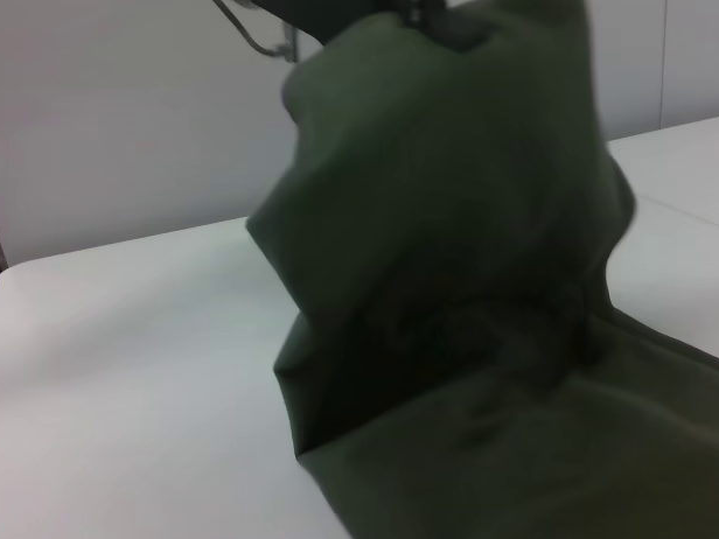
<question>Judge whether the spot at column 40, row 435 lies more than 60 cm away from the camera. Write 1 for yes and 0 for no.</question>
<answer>0</answer>
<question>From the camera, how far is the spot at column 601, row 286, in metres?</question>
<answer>0.476 m</answer>
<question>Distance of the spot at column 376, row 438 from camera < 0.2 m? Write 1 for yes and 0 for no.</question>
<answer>0</answer>
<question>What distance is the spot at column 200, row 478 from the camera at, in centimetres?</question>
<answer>36.4 cm</answer>
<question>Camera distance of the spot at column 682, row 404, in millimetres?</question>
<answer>362 mm</answer>
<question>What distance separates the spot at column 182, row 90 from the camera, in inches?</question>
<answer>28.7 in</answer>
